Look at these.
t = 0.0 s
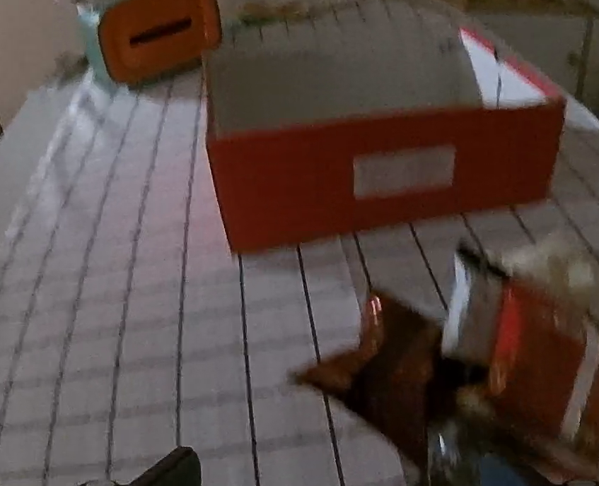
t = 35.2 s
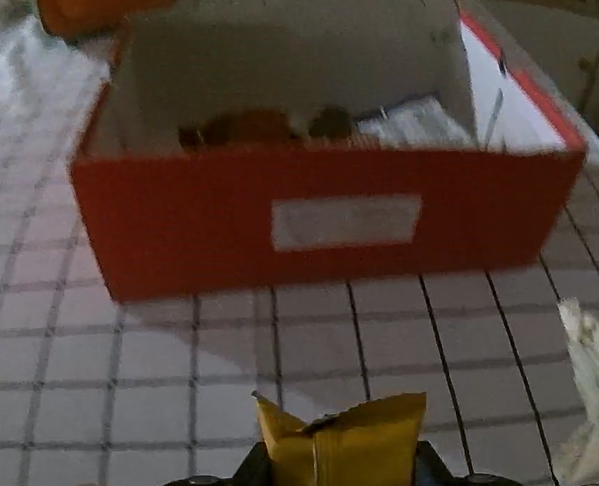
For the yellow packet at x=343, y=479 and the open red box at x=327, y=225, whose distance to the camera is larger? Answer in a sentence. The open red box is further.
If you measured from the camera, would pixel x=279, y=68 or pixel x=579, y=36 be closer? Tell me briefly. Should be pixel x=279, y=68.
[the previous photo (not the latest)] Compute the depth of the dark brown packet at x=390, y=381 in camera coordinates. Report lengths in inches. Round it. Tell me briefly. Looks like 10 inches.
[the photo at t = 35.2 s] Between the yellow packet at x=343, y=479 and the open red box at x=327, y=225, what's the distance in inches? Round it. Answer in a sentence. I get 7 inches.
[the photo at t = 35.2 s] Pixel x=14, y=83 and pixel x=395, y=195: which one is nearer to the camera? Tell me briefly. Pixel x=395, y=195, I think.
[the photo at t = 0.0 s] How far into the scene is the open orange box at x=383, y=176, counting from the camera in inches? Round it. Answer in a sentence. I'd say 15 inches.
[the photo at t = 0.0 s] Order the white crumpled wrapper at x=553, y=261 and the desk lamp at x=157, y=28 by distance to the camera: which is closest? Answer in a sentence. The white crumpled wrapper is in front.
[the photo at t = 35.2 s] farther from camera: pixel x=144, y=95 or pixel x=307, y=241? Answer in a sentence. Pixel x=144, y=95 sits farther back.
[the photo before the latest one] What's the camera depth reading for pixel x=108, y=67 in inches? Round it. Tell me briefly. Around 27 inches.
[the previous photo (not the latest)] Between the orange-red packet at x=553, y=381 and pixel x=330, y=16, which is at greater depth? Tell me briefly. Pixel x=330, y=16, I'd say.
